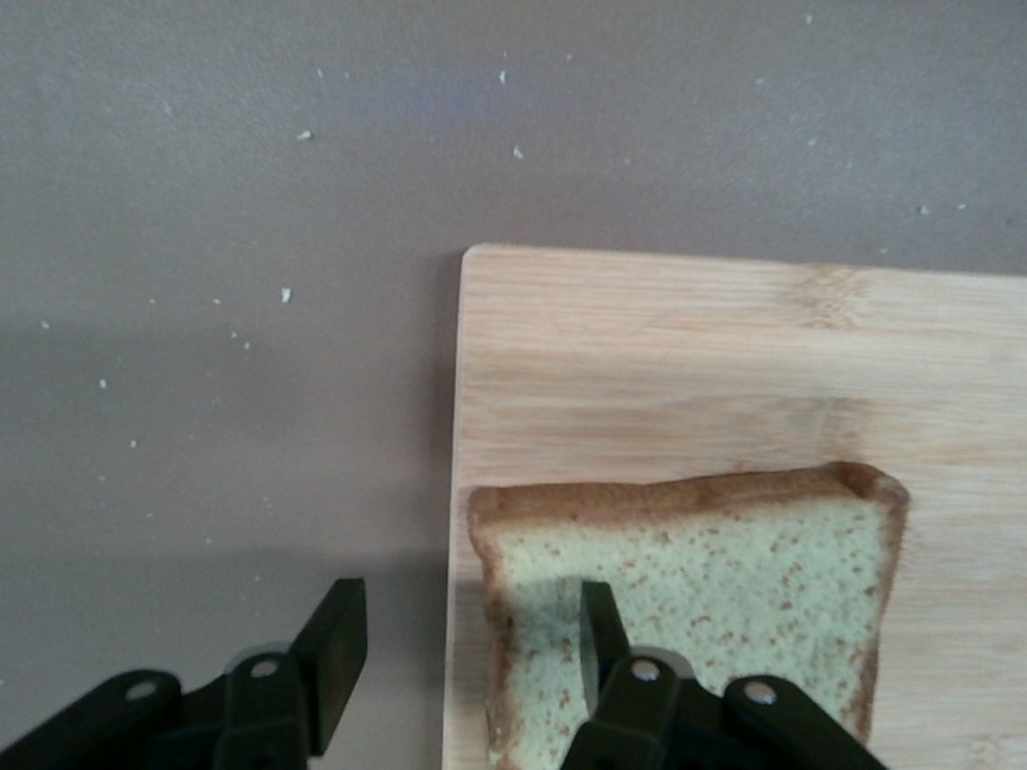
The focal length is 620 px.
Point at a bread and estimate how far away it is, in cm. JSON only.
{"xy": [750, 573], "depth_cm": 16.1}
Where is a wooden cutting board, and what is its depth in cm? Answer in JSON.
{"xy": [612, 368], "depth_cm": 16.5}
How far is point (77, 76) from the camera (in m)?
0.152
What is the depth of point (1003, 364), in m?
0.175
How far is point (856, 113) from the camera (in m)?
0.171
